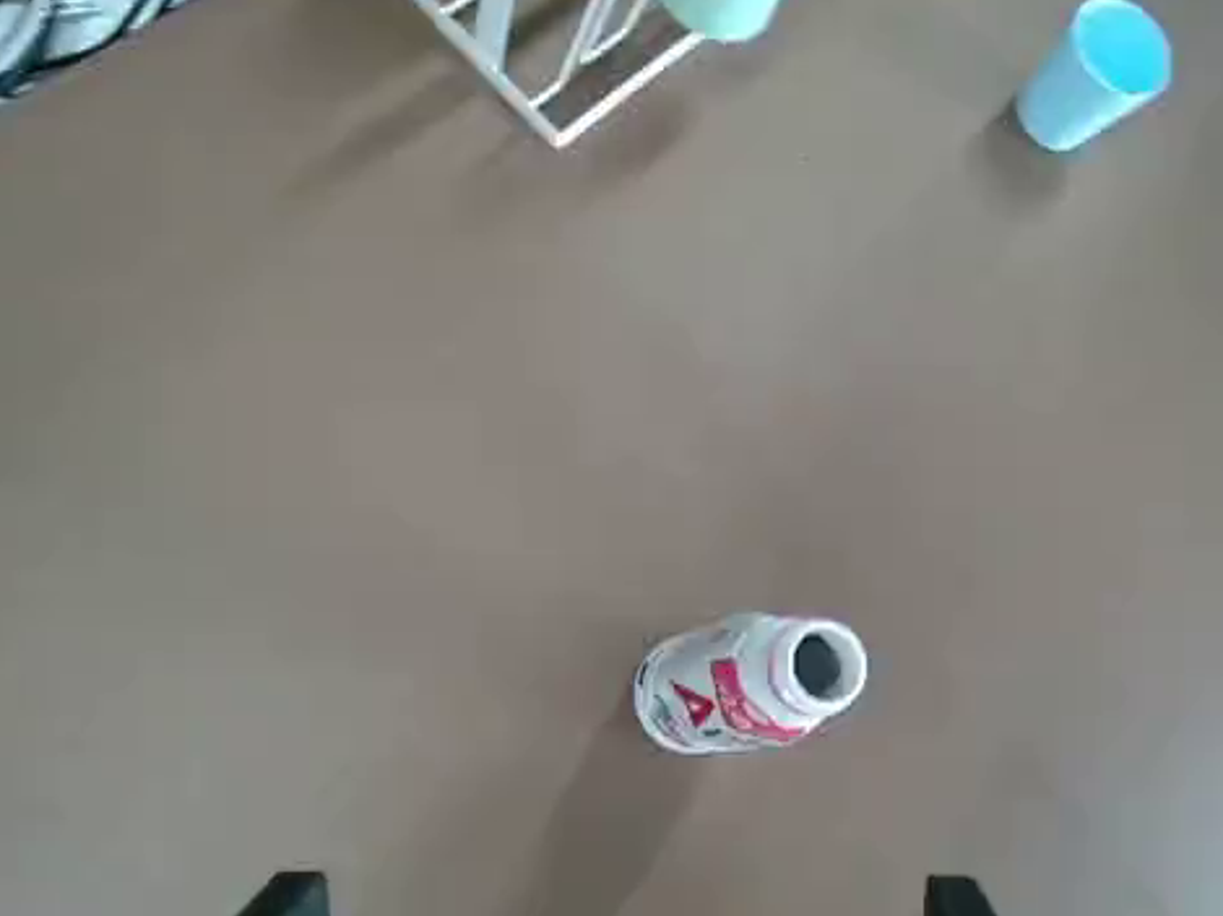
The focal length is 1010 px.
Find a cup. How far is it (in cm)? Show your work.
Location: (1091, 74)
Edges: (1057, 45), (1129, 116)
Span in the image = √((1129 - 1057)² + (116 - 45)²) = 101 px
Physical span ≈ 7.1 cm
Depth = focal length · physical span / span in the image = 1010 · 7.1 / 101 = 71.0 cm
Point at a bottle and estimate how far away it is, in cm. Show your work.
Location: (750, 685)
Edges: (737, 614), (761, 747)
Span in the image = √((761 - 737)² + (747 - 614)²) = 135 px
Physical span ≈ 6.1 cm
Depth = focal length · physical span / span in the image = 1010 · 6.1 / 135 = 45.6 cm
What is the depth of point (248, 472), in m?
0.541
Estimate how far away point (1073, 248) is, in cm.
74.9
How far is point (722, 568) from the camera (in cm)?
61.2
